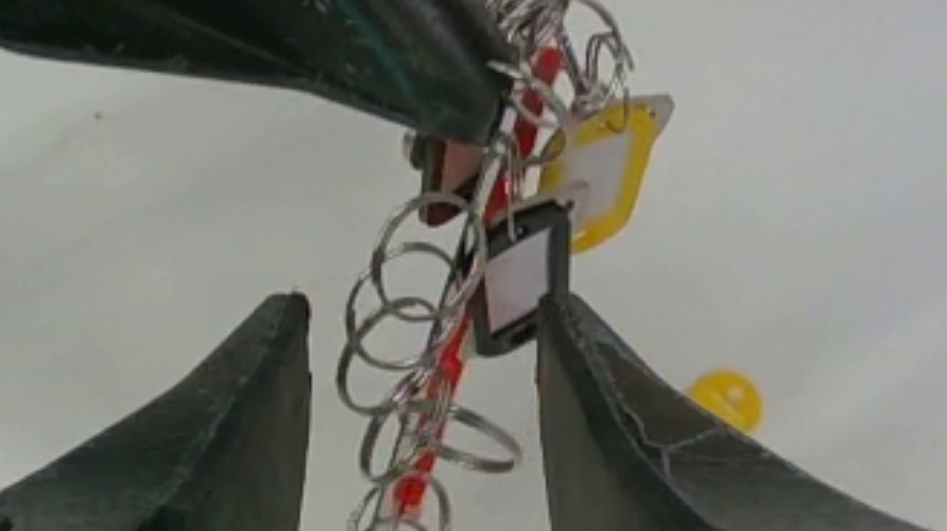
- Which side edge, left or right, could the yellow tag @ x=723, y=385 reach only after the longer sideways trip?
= left
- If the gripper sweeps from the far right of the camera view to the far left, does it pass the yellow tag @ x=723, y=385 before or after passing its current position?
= before
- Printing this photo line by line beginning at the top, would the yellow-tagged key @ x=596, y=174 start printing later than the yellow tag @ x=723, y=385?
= no
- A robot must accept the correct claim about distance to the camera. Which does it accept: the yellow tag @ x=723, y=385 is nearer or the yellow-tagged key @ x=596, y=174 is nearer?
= the yellow-tagged key is nearer
